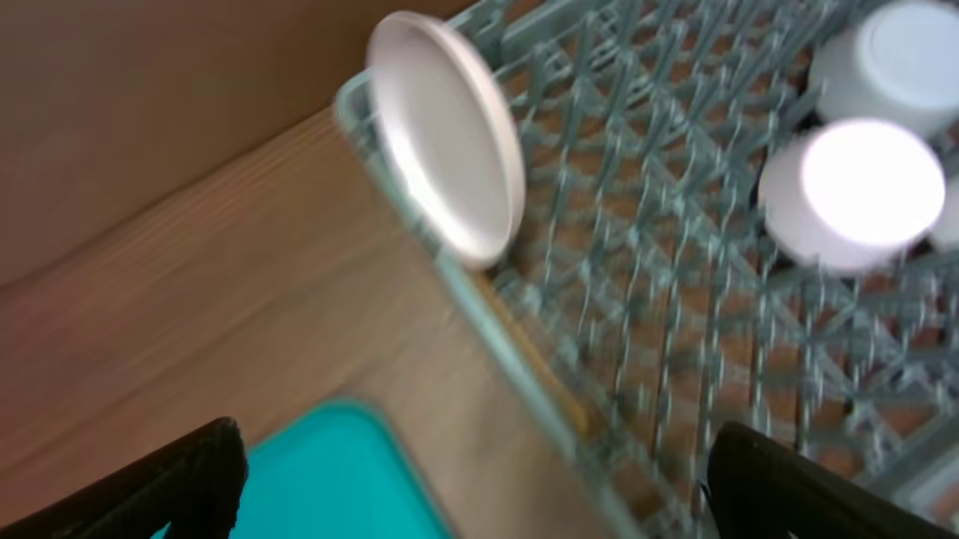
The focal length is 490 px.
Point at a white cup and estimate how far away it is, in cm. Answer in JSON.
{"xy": [850, 181], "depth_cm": 35.2}
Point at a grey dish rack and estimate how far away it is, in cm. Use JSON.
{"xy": [645, 300], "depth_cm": 42.6}
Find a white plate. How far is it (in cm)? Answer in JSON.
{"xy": [441, 110], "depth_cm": 35.8}
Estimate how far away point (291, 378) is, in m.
0.44
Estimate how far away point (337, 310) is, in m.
0.45
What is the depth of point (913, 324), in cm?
39.7
